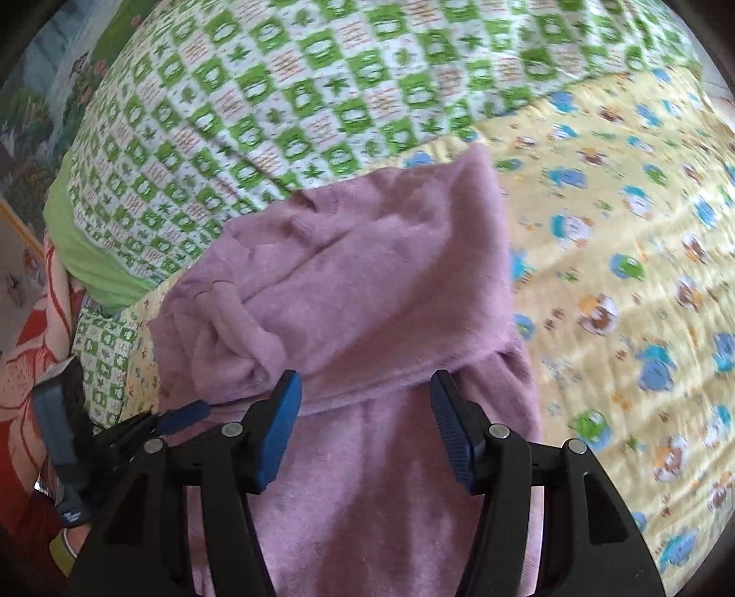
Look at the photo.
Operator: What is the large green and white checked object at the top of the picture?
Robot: A pillow or bedding bundle
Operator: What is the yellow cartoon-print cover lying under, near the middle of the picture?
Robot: A mauve garment
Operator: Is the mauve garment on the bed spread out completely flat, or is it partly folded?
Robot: It is partly folded.
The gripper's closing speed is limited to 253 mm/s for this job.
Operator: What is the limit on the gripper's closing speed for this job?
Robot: 253 mm/s
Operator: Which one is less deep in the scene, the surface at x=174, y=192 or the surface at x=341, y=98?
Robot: surface at x=341, y=98
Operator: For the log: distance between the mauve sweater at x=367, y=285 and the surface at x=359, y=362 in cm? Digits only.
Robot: 6.6
